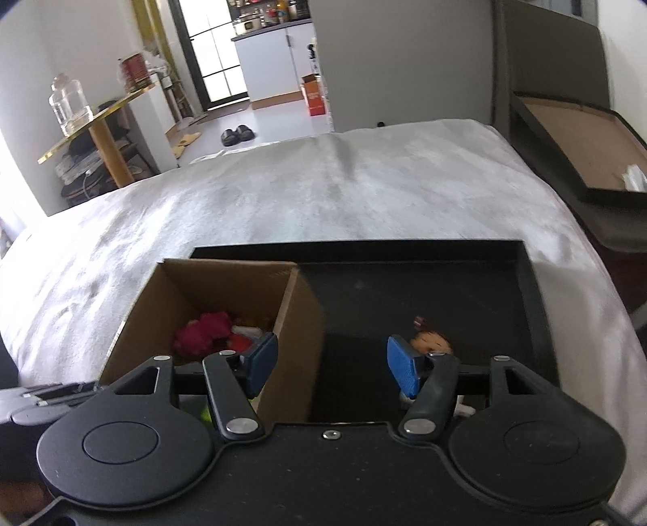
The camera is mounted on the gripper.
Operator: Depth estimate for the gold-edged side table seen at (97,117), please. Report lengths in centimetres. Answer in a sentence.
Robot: Relative to the camera, the gold-edged side table seen at (97,117) sits at a depth of 66.1 centimetres.
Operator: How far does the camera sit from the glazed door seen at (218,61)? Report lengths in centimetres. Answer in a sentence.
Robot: From the lens, the glazed door seen at (218,61) is about 254.7 centimetres away.
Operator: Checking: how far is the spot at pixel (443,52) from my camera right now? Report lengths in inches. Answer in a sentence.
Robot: The spot at pixel (443,52) is at a depth of 46.9 inches.
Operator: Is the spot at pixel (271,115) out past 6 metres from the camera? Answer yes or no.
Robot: no
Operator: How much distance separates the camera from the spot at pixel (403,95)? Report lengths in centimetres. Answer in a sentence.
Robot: Looking through the camera, the spot at pixel (403,95) is about 139.6 centimetres away.
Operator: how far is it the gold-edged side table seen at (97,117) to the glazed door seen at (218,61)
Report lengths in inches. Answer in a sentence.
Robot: The distance of the gold-edged side table seen at (97,117) from the glazed door seen at (218,61) is about 102.4 inches.
